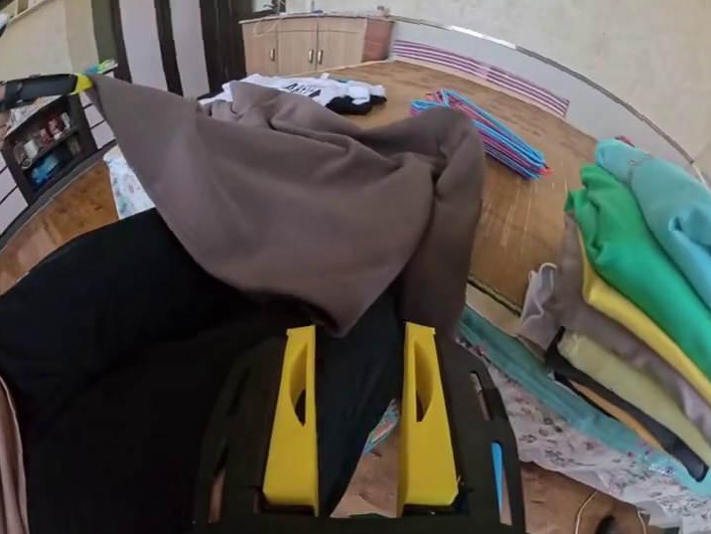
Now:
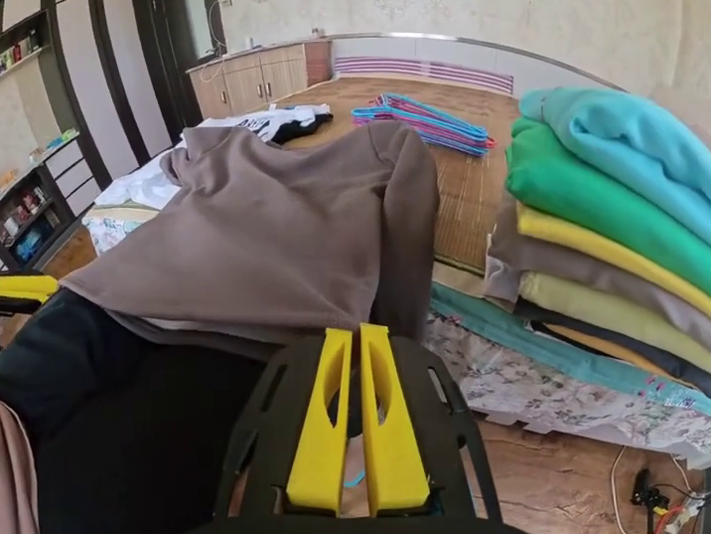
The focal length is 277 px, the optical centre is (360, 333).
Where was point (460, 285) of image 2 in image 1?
[495, 318]
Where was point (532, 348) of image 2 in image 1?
[546, 393]
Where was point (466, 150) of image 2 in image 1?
[518, 170]
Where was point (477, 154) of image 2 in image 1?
[527, 177]
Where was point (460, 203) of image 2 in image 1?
[506, 228]
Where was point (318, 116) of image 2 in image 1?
[372, 97]
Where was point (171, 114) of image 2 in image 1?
[214, 62]
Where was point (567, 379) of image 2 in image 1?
[567, 426]
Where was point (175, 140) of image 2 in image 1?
[214, 89]
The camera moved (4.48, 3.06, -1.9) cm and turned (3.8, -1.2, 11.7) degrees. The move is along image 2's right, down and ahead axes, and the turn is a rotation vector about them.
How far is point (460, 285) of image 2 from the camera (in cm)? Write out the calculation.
Same point in image 1: (495, 318)
Lens distortion: too large to triangulate
Depth by eye ~ 34.9 cm
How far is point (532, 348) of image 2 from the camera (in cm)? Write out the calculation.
Same point in image 1: (546, 393)
Lens distortion: too large to triangulate
Depth by eye ~ 35.4 cm
